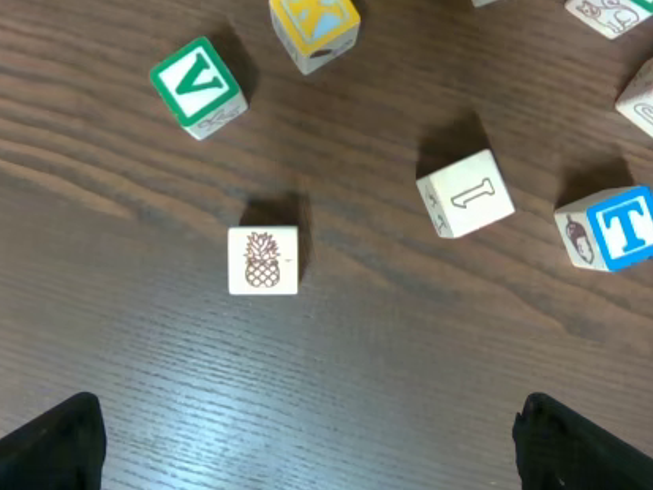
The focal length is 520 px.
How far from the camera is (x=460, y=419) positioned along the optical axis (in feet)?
0.85

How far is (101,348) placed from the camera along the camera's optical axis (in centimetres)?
25.2

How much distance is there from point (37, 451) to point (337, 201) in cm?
19.4

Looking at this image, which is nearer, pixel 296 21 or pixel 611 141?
pixel 296 21

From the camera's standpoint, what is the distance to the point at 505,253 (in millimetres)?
259

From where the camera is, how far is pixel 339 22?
22.2 cm

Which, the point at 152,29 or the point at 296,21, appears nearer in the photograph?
the point at 296,21

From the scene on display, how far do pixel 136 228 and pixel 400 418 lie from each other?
0.16 metres

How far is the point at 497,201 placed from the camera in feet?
0.74

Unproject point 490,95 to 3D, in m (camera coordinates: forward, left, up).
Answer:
(0.256, -0.081, 0.074)

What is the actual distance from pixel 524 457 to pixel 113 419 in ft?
0.73

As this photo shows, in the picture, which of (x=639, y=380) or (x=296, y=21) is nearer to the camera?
(x=296, y=21)

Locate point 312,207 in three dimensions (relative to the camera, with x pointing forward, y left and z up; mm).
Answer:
(254, 7, 18)

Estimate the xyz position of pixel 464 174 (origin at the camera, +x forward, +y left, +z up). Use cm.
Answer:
(22.6, -5.9, 3.1)

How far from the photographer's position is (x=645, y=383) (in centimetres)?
26.4

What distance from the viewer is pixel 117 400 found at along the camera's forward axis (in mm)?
253

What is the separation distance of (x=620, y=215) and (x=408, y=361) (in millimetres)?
117

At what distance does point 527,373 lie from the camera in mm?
261

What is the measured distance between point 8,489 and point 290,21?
0.664 feet

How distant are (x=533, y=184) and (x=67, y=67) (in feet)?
0.78

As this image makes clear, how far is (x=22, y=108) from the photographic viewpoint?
24.7cm
